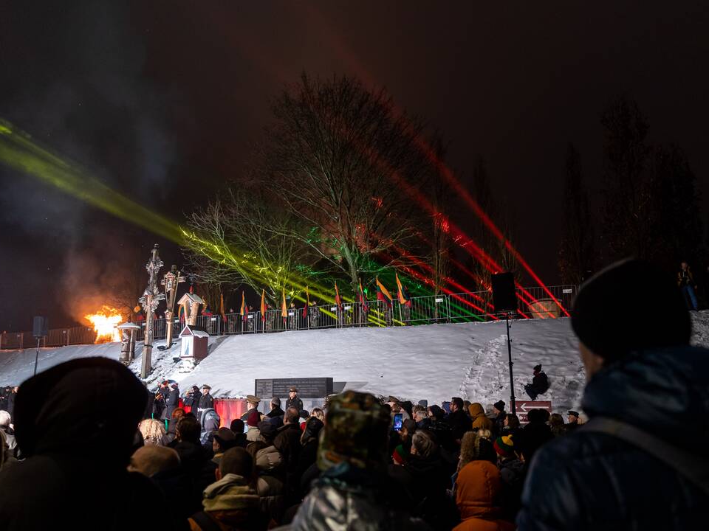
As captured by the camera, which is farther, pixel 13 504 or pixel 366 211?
pixel 366 211

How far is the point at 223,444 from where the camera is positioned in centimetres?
582

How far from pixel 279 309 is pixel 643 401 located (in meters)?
30.9

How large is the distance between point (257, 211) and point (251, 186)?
1.68 meters

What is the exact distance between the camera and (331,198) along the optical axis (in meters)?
31.7

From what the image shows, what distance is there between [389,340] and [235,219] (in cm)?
1566

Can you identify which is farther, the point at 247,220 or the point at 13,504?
the point at 247,220

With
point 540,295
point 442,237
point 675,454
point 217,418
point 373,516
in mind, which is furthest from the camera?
point 442,237

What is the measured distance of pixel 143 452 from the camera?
134 inches

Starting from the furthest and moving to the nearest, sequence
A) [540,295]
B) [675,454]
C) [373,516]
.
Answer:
[540,295] > [373,516] > [675,454]

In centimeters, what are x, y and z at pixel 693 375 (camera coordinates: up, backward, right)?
(-28, -139, 86)

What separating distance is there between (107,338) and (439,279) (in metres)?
22.3

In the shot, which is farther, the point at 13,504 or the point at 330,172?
the point at 330,172

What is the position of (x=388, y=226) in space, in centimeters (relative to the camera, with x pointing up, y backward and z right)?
(228, -3193, 196)

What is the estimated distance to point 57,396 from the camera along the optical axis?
2.07 meters

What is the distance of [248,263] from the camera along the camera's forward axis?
3440 cm

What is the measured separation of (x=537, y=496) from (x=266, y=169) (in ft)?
109

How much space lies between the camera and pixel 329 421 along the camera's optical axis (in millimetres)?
1807

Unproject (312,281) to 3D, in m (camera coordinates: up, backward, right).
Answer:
(-1.01, -34.80, -2.72)

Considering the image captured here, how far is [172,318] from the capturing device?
95.4 ft

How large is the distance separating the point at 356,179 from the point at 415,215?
4.02 m

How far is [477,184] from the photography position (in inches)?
1317

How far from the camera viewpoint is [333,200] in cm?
3148
